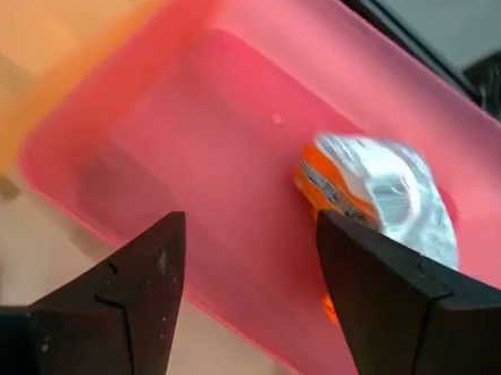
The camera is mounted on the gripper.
The gap from the gripper tips to the pink bin seen at (255,67) is around 7.4 inches.
